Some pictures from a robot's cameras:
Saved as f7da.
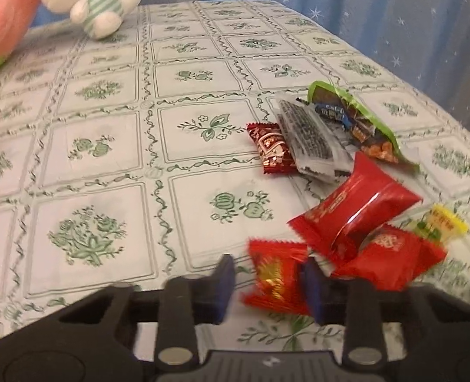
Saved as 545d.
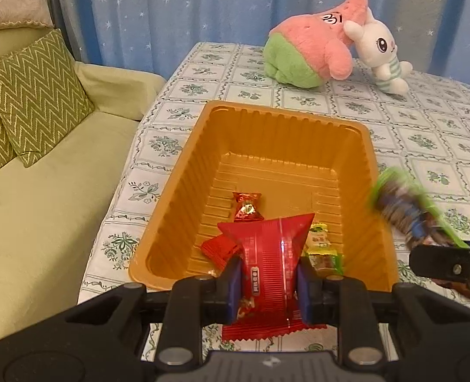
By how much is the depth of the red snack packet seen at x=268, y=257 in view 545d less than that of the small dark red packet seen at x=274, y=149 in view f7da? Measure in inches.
3.3 inches
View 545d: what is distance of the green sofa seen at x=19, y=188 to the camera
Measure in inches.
33.3 inches
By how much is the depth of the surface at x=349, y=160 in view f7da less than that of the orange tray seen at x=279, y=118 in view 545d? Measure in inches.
7.8 inches
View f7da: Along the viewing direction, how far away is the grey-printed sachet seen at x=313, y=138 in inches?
8.5 inches
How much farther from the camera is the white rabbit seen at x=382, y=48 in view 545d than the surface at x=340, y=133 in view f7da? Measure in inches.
11.0 inches
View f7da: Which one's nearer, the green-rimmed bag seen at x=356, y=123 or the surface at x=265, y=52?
the green-rimmed bag seen at x=356, y=123
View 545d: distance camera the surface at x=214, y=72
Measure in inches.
24.8 inches
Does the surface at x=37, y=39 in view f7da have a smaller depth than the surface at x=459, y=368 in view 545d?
no
